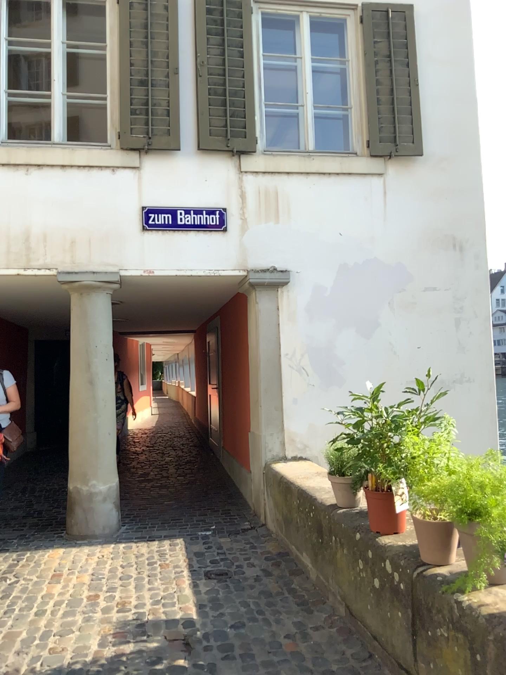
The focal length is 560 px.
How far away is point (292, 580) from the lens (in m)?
3.64

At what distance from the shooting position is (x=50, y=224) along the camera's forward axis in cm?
479

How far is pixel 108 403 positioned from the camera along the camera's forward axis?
4.84 meters

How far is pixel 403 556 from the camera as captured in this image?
2490 millimetres

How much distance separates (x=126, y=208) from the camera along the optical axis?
16.1 feet

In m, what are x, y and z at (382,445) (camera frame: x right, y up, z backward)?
(0.65, -0.56, -2.83)

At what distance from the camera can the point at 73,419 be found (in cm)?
482

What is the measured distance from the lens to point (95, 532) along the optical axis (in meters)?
4.65

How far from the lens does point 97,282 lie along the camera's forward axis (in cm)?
480

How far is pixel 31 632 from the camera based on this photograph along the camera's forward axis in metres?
3.04

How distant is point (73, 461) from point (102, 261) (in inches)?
68.1

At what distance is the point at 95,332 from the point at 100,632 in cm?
247

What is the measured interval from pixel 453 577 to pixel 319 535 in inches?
57.2

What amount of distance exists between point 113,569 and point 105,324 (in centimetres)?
201

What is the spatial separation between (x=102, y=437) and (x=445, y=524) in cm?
321

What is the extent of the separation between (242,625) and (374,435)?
51.7 inches

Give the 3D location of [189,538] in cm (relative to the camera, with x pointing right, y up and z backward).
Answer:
(-52, -165, -458)

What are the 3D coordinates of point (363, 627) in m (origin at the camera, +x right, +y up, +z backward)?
(0.56, -1.49, -2.88)
